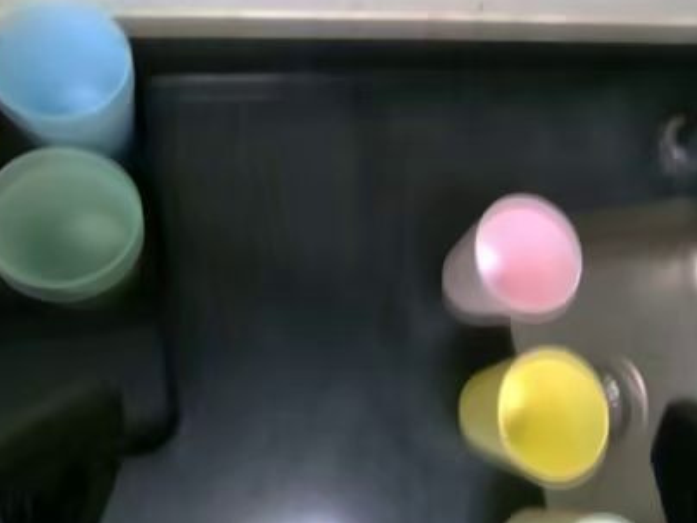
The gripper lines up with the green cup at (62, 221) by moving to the left.
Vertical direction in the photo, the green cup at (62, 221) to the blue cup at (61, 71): up.
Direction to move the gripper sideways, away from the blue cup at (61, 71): right.
